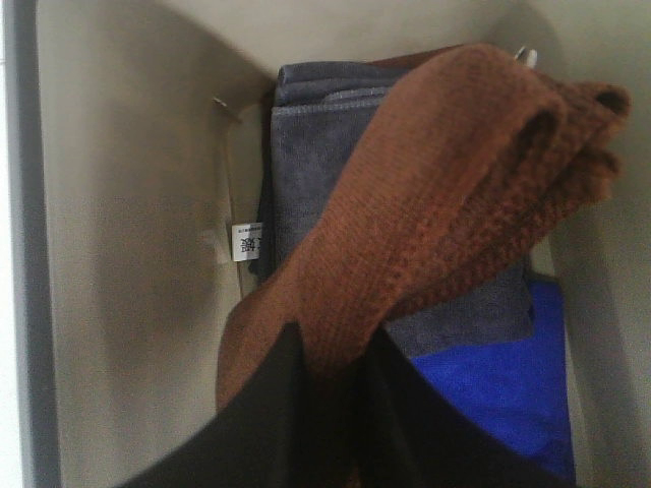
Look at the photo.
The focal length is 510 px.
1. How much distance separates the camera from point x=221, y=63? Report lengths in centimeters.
31.6 cm
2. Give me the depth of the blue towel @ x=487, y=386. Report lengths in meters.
0.311 m
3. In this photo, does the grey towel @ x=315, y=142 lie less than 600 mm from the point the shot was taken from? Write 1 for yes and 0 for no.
1
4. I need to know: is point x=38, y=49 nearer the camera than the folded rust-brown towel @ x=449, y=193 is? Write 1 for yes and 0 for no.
0
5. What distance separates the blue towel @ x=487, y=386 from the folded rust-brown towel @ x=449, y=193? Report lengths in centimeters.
25.4 cm
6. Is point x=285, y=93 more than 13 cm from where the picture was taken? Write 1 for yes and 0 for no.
1
